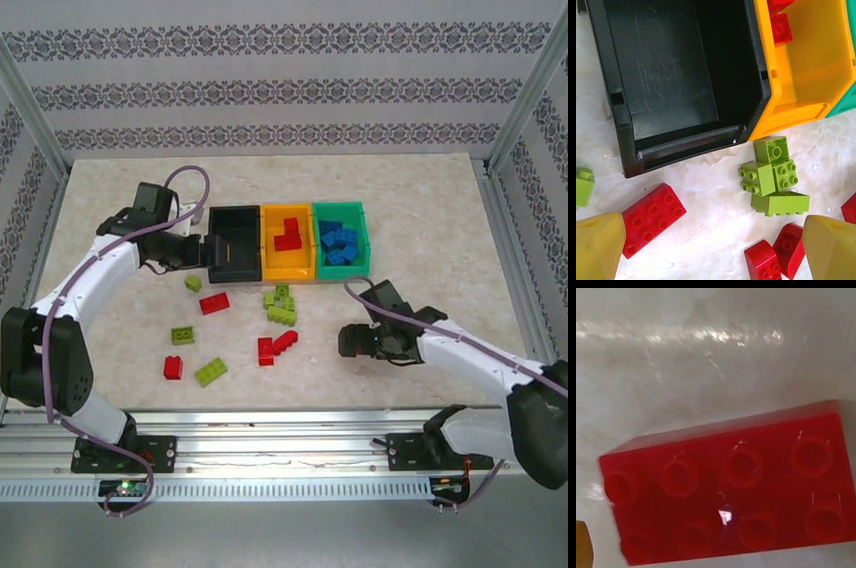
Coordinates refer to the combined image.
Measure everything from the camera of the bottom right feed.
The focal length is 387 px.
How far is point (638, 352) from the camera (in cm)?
11.3
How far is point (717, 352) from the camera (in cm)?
10.9
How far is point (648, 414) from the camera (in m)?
0.12
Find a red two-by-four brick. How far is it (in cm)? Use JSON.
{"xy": [735, 485], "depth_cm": 9.0}
